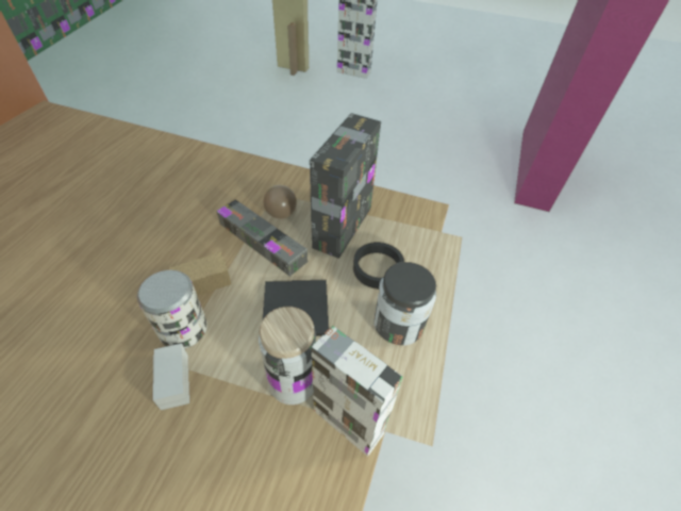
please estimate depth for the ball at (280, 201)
Around 78 centimeters
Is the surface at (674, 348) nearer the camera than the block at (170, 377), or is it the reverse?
The block at (170, 377)
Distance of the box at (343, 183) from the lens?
Around 63 centimeters
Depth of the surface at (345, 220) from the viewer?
Around 71 centimeters
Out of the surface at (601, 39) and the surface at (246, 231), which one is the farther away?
The surface at (601, 39)
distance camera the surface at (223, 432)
Around 56 centimeters
